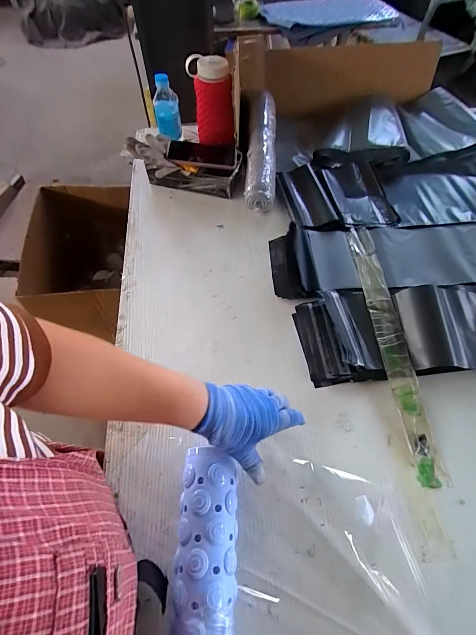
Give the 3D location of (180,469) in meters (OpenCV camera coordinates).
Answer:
(-0.083, 0.220, 0.463)

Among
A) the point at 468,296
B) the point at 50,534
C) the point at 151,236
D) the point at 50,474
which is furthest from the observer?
the point at 151,236

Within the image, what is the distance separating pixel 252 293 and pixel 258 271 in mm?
52

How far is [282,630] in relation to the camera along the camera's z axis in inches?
14.71

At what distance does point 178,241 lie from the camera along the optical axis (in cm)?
69.6

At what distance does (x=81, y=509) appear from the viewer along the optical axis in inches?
8.94

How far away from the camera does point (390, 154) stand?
2.347 feet

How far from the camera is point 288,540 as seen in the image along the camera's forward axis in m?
0.418

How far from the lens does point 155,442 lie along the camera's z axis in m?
0.480

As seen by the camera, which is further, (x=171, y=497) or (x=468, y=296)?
(x=468, y=296)

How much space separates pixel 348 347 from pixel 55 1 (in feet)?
8.998

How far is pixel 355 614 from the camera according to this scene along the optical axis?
0.377 m

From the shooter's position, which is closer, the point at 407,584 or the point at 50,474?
the point at 50,474

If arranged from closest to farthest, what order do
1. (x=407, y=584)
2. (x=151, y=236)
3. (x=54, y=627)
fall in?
(x=54, y=627), (x=407, y=584), (x=151, y=236)

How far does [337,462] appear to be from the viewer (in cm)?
46.0

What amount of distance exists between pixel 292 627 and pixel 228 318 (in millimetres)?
433

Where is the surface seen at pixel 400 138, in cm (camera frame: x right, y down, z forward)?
(38.9, -42.9, 76.1)

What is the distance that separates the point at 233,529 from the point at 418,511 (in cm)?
25.2

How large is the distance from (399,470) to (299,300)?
30.9 centimetres

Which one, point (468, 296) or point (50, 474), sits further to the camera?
point (468, 296)

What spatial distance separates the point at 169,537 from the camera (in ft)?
1.379

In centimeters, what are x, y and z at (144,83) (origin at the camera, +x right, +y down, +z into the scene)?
(-43.9, -109.9, 149.3)

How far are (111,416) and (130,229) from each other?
1.556 ft
